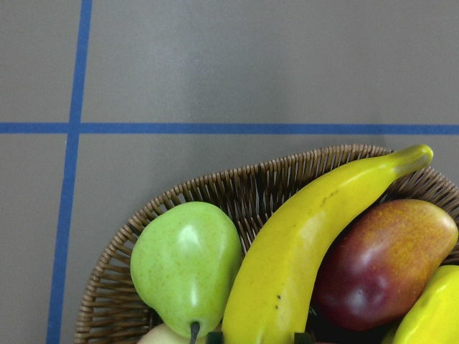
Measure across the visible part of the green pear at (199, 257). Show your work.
Actual span ≈ 7.1 cm
Edges: (151, 306), (233, 224)
Span in pixels = √((233 − 151)² + (306 − 224)²) = 116 px
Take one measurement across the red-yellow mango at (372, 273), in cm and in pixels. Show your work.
Actual span ≈ 10.4 cm
Edges: (337, 324), (425, 201)
Span in pixels = √((425 − 337)² + (324 − 201)²) = 151 px
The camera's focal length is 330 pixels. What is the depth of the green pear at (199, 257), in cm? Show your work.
Depth = focal length × actual span / span in pixels = 330 × 7.1 / 116 = 20.2 cm
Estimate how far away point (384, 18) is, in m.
0.34
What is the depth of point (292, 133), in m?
0.30
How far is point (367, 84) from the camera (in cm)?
31.8
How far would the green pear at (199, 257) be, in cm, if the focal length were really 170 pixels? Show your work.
Depth = focal length × actual span / span in pixels = 170 × 7.1 / 116 = 10.4 cm
